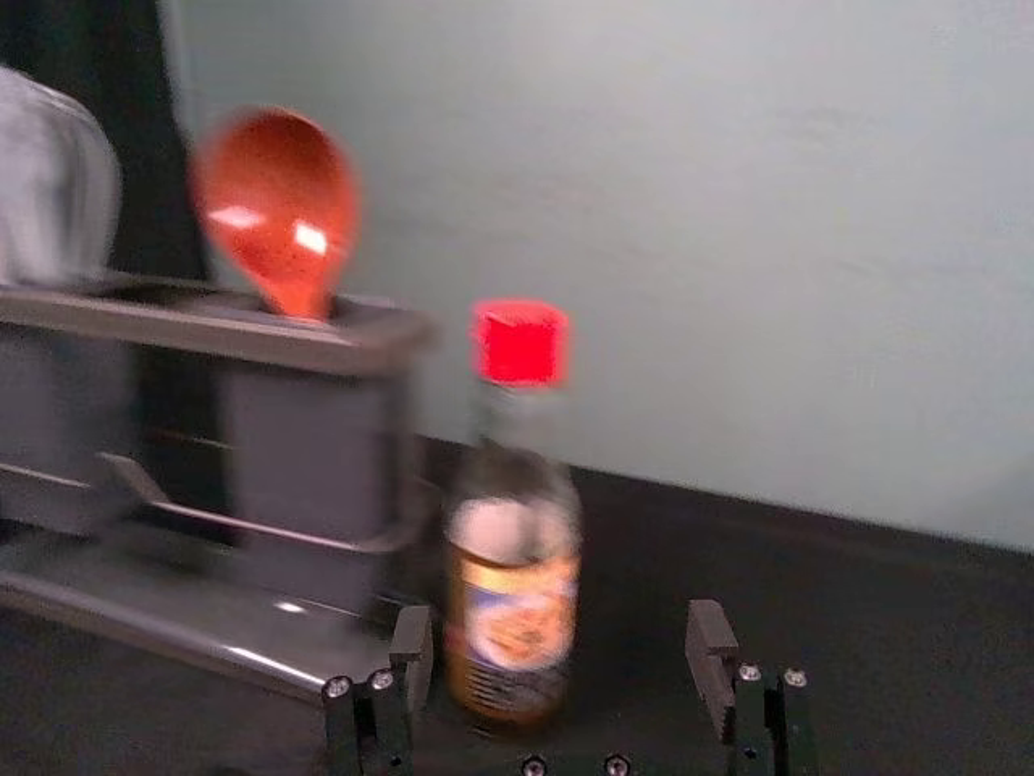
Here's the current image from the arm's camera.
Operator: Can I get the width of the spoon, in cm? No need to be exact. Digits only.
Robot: 7
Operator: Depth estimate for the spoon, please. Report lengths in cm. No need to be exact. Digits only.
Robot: 26
